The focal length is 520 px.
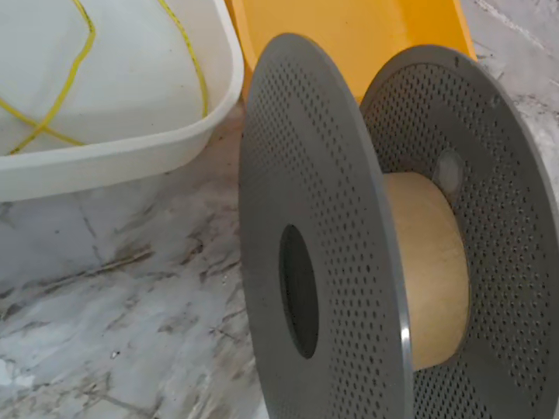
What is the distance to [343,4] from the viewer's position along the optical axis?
43.1cm

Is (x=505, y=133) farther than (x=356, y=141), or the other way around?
(x=505, y=133)

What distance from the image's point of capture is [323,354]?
0.662ft

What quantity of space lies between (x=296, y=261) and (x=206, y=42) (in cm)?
16.8

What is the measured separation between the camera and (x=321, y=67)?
0.589ft

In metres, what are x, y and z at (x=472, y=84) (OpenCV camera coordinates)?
(0.075, -0.046, 0.196)

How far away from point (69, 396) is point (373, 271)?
204 mm

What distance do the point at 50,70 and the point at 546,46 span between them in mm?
411

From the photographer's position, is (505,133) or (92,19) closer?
(505,133)

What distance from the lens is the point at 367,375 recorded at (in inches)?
6.42

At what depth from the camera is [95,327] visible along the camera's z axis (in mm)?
315

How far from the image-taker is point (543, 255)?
165 millimetres

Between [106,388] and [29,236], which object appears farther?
[29,236]

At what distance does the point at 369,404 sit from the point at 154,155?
0.597 feet

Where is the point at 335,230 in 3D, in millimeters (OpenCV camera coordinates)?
(19, 7, 179)

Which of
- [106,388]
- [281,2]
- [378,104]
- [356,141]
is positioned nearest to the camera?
[356,141]

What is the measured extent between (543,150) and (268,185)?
30.4 cm

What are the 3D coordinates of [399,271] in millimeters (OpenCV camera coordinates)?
(33, 16, 143)

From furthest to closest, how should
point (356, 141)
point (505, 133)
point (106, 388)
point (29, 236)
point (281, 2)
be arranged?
point (281, 2)
point (29, 236)
point (106, 388)
point (505, 133)
point (356, 141)

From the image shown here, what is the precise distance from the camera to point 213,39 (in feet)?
1.10

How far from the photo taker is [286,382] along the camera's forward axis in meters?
0.25

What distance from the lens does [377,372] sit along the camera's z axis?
158 millimetres

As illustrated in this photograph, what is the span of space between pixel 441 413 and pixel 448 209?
0.287ft
